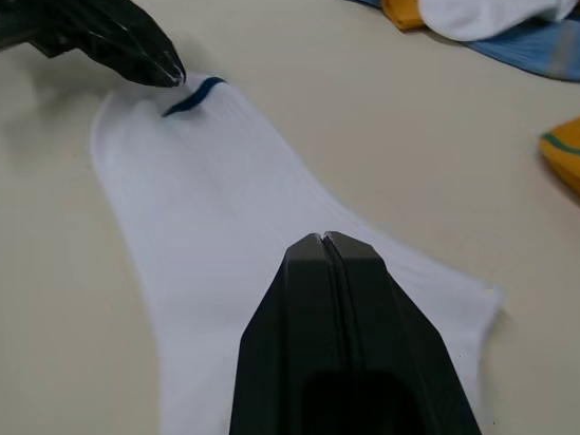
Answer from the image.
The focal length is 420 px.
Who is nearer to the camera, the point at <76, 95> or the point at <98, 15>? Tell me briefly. Should be the point at <98, 15>.
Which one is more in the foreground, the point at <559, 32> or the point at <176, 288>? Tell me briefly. The point at <176, 288> is closest.
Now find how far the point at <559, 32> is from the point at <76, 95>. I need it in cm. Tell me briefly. I get 28.1cm.
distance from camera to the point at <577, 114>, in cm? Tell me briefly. That's 19.7cm.
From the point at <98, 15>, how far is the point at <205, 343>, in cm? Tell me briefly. Roughly 15.5cm.
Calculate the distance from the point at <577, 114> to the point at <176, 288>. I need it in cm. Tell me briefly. ~20.2cm
